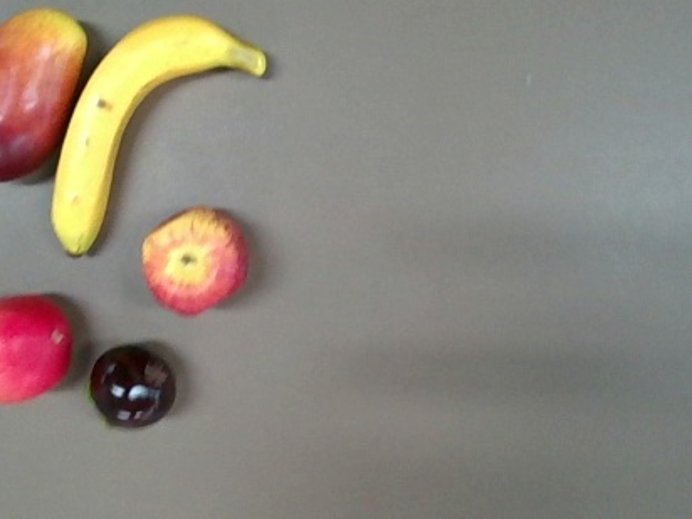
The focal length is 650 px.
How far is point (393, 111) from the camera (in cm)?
45.7
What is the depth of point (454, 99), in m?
0.454
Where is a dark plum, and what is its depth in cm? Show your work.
Position in the image: (131, 385)
Edge pixels: (89, 386), (175, 386)
Span in the image = 175 - 89 = 86 px
Physical span ≈ 5.8 cm
Distance = focal length · physical span / span in the image = 650 · 5.8 / 86 = 43.8 cm
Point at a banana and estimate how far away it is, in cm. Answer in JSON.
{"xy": [128, 111], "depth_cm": 43.4}
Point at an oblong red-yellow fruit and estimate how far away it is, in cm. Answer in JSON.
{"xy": [20, 93], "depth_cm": 41.2}
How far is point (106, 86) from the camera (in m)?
0.422
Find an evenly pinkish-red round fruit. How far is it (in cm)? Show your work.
Position in the image: (10, 346)
Edge pixels: (10, 298), (10, 403)
Span in the image = 403 - 298 = 105 px
Physical span ≈ 7.2 cm
Distance = focal length · physical span / span in the image = 650 · 7.2 / 105 = 44.6 cm
